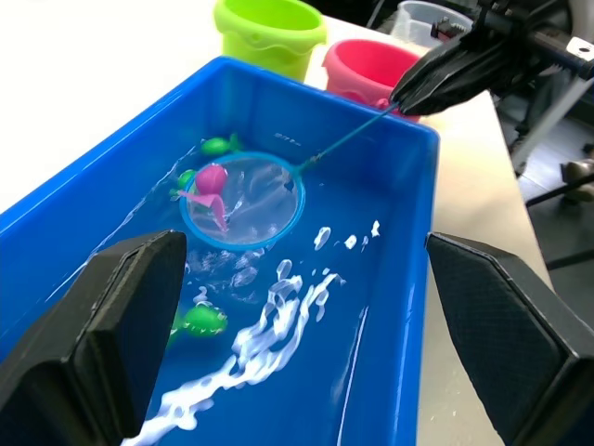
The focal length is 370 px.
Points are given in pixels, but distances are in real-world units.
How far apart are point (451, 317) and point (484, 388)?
0.70 inches

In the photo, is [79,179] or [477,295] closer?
[477,295]

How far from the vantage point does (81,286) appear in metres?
0.062

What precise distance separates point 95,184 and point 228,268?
85 mm

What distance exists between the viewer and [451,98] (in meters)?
0.208

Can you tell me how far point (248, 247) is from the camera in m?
0.214

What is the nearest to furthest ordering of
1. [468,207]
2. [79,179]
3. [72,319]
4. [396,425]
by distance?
[72,319] < [396,425] < [79,179] < [468,207]

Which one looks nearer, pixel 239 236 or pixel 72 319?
pixel 72 319

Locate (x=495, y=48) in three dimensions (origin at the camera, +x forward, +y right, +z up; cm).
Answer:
(19.0, 10.5, 9.3)

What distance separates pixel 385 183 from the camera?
0.283 metres

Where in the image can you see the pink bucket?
(367, 78)

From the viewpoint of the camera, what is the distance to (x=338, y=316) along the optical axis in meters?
0.213

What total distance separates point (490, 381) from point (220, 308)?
0.152 m

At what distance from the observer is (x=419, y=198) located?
0.676 ft

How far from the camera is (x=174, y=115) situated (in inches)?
9.26

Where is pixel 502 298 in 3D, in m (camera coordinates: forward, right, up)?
(0.066, 0.038, -0.014)

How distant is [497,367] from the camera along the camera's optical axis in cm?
6.8

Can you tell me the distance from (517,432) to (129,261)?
0.077m
